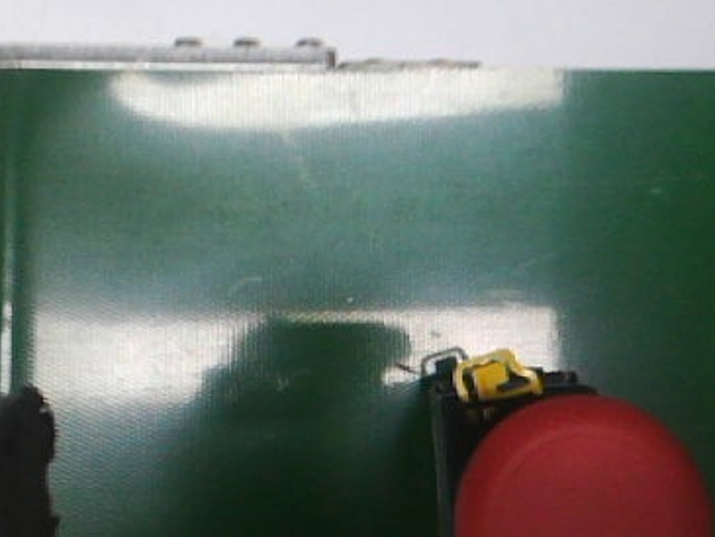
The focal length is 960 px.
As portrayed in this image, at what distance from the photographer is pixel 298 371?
0.703 feet

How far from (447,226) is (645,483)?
3.63 inches

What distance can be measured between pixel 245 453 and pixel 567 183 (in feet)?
0.308

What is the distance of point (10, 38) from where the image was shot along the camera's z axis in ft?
0.948

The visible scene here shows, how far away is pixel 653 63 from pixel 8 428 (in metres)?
0.234

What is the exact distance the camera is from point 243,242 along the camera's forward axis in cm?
21.6

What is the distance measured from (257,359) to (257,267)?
0.020 m

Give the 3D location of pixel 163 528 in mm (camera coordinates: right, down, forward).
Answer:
(-41, 56, 211)

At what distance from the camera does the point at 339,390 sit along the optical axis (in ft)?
0.702

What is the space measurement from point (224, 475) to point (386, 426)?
37mm

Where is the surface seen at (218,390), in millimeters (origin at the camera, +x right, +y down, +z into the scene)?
(-30, 27, 214)

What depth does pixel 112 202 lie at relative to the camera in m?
0.216

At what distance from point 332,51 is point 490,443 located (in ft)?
0.358

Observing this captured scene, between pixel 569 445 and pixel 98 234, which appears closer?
pixel 569 445

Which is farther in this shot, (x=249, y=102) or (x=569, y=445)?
(x=249, y=102)

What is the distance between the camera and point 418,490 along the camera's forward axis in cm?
21.2

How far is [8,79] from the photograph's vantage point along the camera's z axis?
217 mm

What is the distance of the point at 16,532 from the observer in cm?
11.0

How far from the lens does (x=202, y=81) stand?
21.7 centimetres

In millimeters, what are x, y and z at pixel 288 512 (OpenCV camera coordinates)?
(-15, 53, 212)
